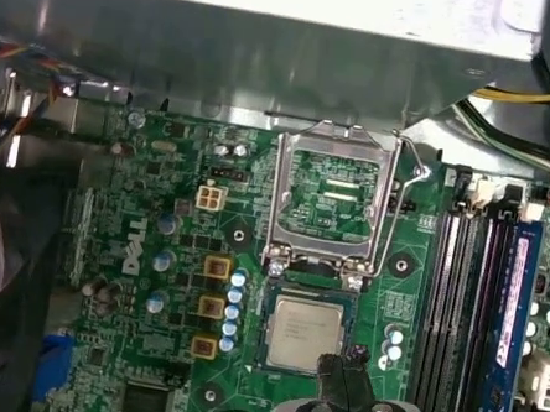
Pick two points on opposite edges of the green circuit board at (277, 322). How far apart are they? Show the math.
Physical span ≈ 15.8 cm
Edges: (74, 286), (413, 347)
Span in pixels = √((413 − 74)² + (347 − 286)²) = 344 px
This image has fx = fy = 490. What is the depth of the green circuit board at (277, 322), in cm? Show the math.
Distance from the camera = focal length × physical span ÷ span in pixels = 490 × 15.8 ÷ 344 = 22.5 cm
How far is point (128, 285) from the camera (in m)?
0.23
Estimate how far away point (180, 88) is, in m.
0.20
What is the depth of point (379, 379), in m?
0.22
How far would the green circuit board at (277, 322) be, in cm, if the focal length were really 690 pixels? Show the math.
Distance from the camera = focal length × physical span ÷ span in pixels = 690 × 15.8 ÷ 344 = 31.7 cm
